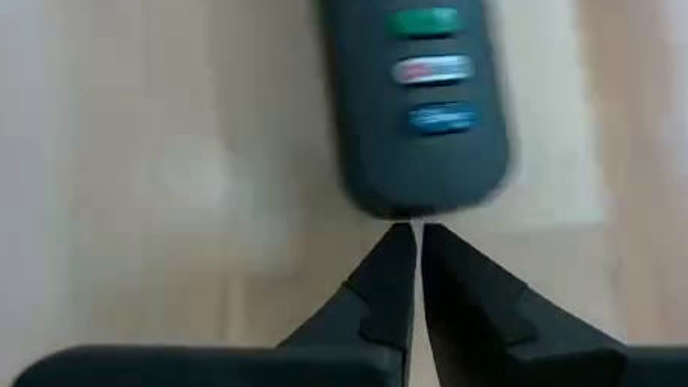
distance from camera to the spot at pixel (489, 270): 8.0 cm
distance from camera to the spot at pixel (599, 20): 13.4 cm
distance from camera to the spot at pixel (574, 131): 13.2 cm
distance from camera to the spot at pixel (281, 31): 12.9 cm
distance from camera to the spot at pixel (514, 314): 6.5 cm
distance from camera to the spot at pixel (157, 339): 12.6 cm
